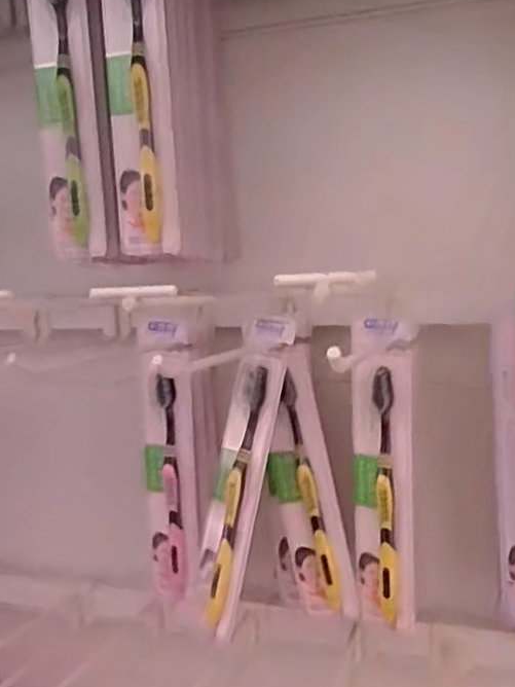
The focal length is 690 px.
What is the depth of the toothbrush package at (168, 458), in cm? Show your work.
Edge pixels: (163, 319), (175, 599)
True size ≈ 22.0 cm
Size in pixels = √((175 − 163)² + (599 − 319)²) = 280 px
Distance = focal length × true size ÷ size in pixels = 690 × 22.0 ÷ 280 = 54.2 cm
